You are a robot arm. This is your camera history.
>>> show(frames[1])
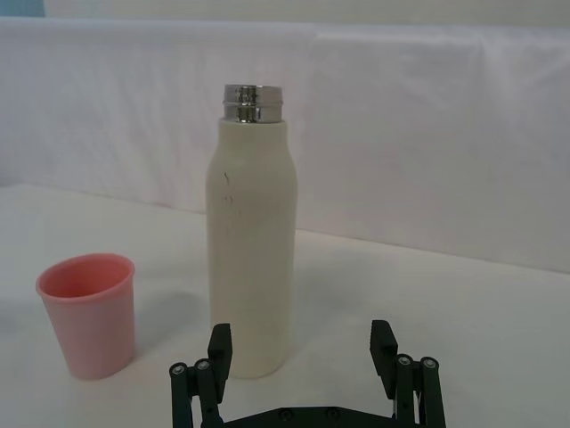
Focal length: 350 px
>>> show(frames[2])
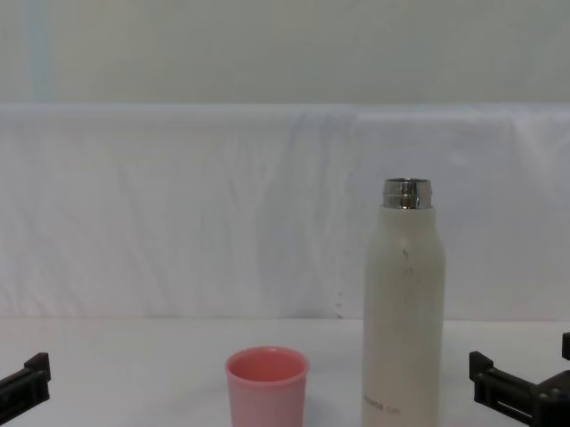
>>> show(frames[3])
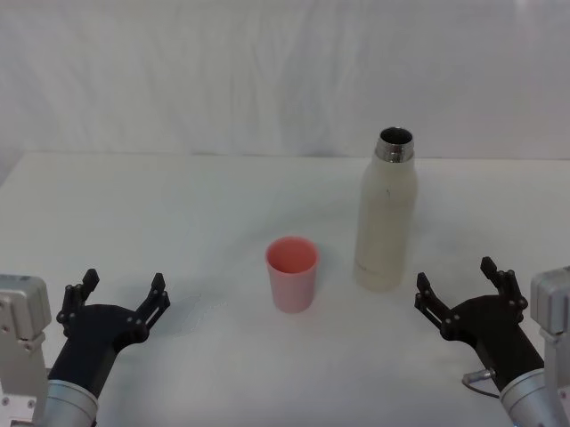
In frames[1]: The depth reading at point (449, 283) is 439 mm.
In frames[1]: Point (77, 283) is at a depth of 294 mm.
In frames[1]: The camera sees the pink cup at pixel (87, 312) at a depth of 250 mm.
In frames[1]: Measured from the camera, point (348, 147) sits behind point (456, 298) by 85 mm.
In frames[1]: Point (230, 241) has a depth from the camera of 238 mm.
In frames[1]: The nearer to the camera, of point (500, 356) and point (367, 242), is point (500, 356).
